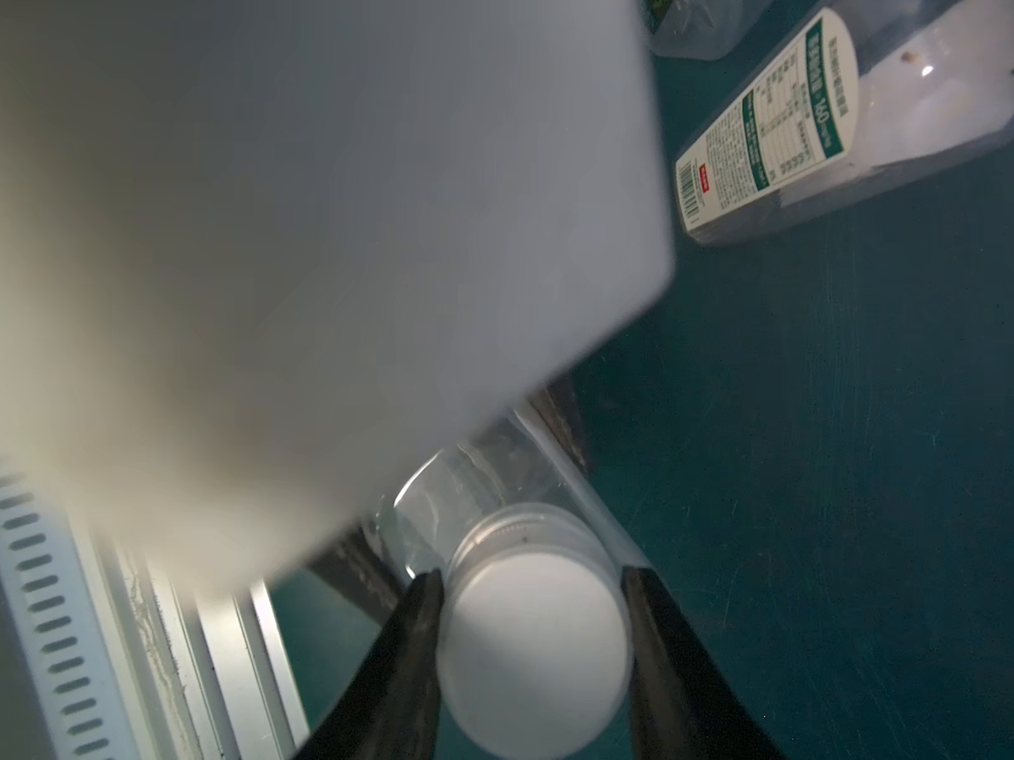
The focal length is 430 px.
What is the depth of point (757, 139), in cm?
17.4
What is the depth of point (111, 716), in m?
0.24
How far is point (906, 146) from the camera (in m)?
0.13
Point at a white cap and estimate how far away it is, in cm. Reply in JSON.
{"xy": [537, 637], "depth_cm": 7.9}
